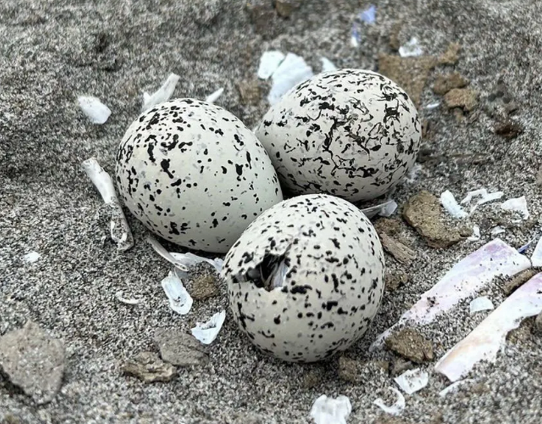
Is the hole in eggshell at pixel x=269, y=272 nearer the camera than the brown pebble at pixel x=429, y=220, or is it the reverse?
hole in eggshell

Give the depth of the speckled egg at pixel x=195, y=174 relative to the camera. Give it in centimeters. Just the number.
15.3

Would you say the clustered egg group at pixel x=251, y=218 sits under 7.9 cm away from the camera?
No.

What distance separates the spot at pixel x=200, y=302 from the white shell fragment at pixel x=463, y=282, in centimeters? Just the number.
4.1

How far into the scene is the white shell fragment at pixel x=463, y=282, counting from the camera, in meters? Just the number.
0.158

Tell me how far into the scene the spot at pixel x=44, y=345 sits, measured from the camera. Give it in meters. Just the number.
0.149

